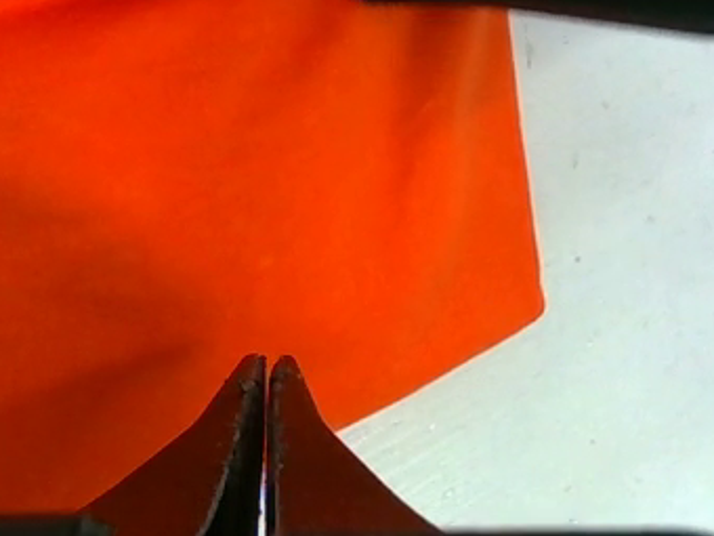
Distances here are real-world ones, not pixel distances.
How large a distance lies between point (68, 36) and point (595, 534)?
14.6 cm

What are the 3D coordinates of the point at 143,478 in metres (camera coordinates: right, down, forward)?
(-0.024, 0.024, 0.090)

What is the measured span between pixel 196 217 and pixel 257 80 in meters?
0.03

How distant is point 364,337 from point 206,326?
42 mm

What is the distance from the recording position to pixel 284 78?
0.18 m

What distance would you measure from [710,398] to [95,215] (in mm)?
252

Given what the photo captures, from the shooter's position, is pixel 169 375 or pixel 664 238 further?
pixel 664 238

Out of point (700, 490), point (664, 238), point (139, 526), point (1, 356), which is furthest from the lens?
point (700, 490)

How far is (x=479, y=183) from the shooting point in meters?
0.21

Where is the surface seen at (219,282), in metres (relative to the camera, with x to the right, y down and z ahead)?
(-0.030, 0.003, 0.176)

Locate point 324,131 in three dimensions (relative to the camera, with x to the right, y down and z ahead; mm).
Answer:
(-8, -31, 186)

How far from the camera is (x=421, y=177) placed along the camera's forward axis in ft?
0.66

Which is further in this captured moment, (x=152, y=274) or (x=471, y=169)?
(x=471, y=169)

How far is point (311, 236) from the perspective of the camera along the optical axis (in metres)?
0.19

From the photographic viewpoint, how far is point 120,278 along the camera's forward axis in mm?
163

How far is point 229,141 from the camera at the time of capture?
0.571 feet

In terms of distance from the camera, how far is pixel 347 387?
20.2cm

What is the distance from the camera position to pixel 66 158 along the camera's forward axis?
0.15 meters

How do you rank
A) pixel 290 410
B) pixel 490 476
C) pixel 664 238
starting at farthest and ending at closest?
pixel 664 238, pixel 490 476, pixel 290 410

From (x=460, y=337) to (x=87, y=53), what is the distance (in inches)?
4.74

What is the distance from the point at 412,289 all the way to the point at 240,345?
47 millimetres

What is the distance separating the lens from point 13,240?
0.491ft

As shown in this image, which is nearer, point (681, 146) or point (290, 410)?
point (290, 410)
